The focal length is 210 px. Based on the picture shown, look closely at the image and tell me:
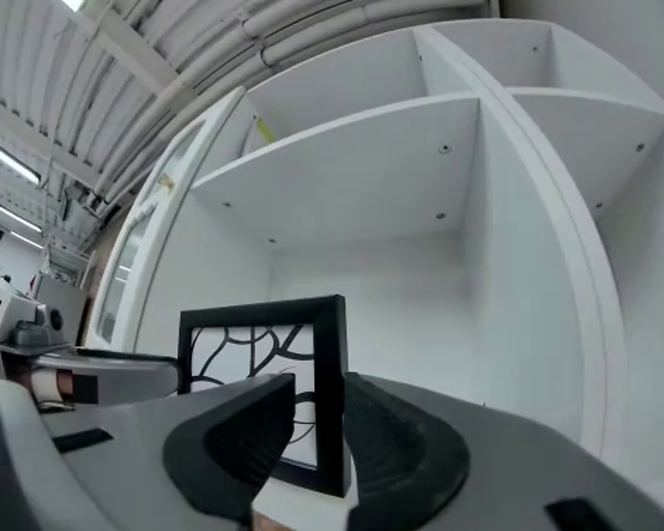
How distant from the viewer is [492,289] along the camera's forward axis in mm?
201

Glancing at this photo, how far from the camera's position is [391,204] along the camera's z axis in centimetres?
29.6

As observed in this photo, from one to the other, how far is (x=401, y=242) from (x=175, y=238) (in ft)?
1.189

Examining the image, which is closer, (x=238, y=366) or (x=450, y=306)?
(x=238, y=366)

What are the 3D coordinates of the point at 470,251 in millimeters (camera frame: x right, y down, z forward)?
(200, -20, 281)

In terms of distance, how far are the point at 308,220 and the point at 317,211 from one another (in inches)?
1.13

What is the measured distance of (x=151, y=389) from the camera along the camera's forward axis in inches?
4.02

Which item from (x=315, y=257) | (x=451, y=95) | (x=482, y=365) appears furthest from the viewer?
(x=315, y=257)

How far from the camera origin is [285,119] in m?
0.457

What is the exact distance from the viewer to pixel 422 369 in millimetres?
286

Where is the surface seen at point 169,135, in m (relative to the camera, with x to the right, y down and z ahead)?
(-1.069, -0.880, 1.063)

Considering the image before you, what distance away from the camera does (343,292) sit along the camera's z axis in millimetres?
380

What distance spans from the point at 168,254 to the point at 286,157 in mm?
204

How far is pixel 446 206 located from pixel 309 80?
38.6 cm

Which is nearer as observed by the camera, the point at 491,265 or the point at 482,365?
the point at 491,265

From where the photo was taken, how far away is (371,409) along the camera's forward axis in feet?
0.264

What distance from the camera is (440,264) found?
33.2 centimetres

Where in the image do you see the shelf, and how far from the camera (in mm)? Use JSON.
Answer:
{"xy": [427, 331], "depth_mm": 303}
